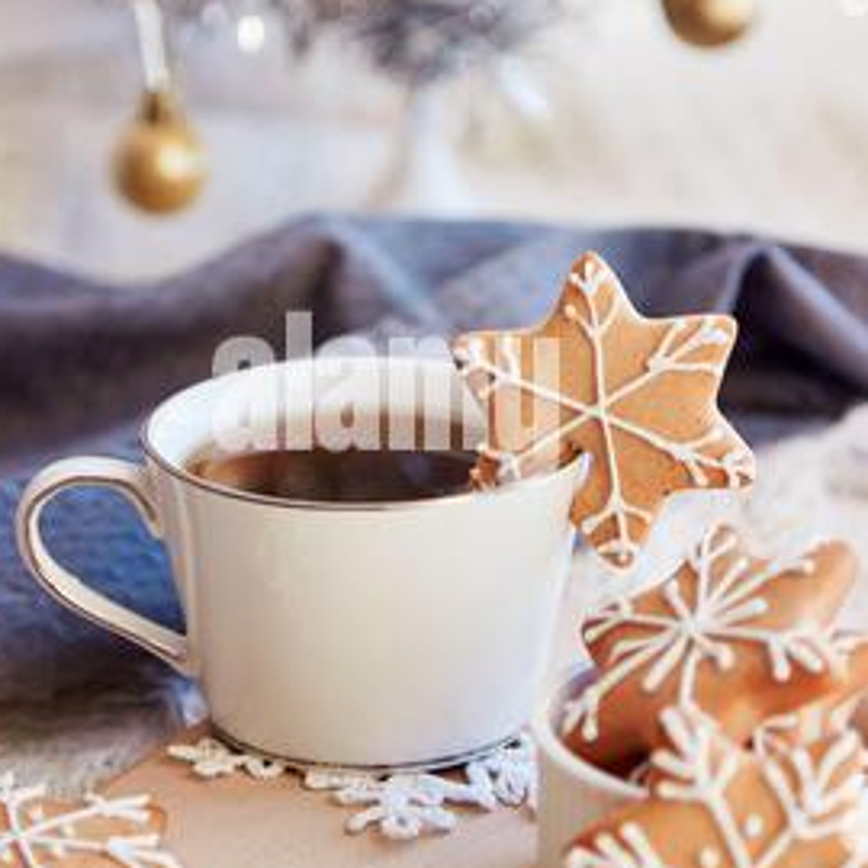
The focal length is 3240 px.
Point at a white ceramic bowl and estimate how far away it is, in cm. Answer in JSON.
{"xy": [570, 821], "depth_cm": 56.8}
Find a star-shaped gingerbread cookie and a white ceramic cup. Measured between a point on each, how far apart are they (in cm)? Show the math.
Star-shaped gingerbread cookie: pixel (609, 406), depth ≈ 61.6 cm
White ceramic cup: pixel (332, 583), depth ≈ 60.7 cm
Offset in the image plane ≈ 6.2 cm
Depth offset = 61.6 − 60.7 = 0.9 cm
Straight-line distance = √(offset in the image plane² + depth offset²) = √(6.2² + 0.9²) = 6.3 cm
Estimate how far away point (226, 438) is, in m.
0.653
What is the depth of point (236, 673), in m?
0.626
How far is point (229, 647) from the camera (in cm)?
62.5
